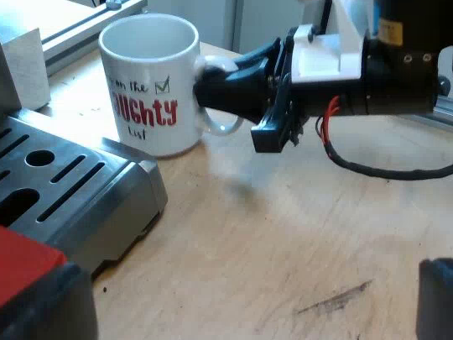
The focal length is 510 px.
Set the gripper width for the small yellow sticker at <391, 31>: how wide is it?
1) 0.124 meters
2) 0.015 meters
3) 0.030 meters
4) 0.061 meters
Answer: 2) 0.015 meters
